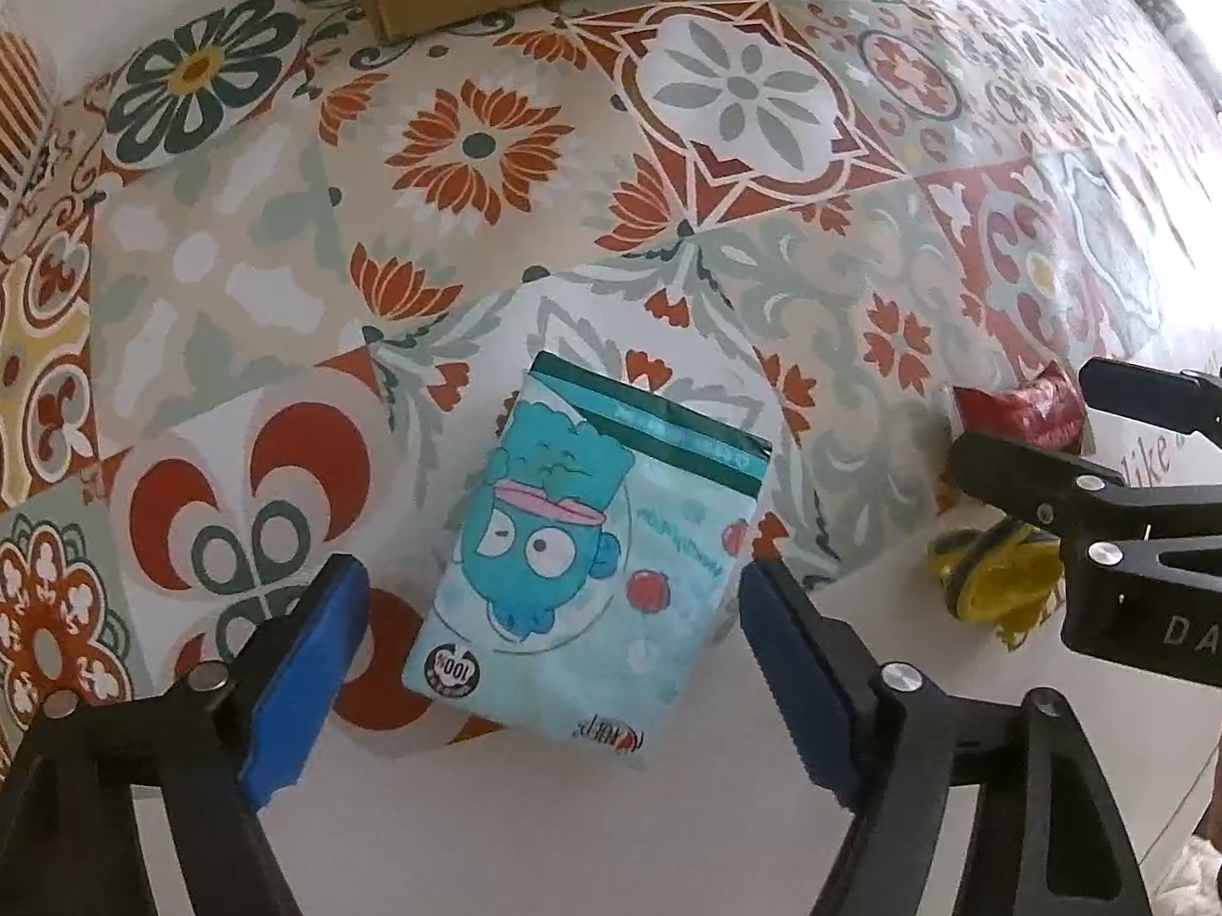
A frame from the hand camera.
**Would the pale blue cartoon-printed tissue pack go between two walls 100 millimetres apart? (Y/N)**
Y

